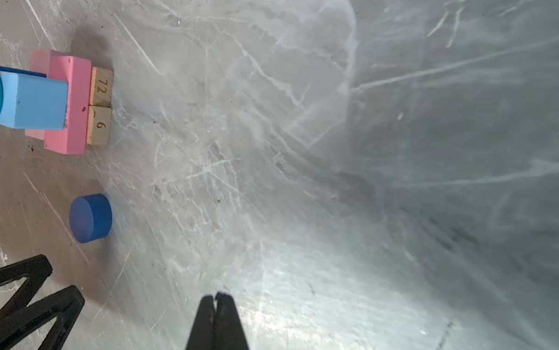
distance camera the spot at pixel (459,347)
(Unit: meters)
0.13 meters
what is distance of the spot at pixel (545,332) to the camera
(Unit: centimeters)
12 centimeters
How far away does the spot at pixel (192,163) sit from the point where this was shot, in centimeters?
17 centimeters
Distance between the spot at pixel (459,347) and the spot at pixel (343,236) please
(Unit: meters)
0.05 meters
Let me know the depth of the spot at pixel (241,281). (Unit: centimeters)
17 centimeters
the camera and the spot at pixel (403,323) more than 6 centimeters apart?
yes
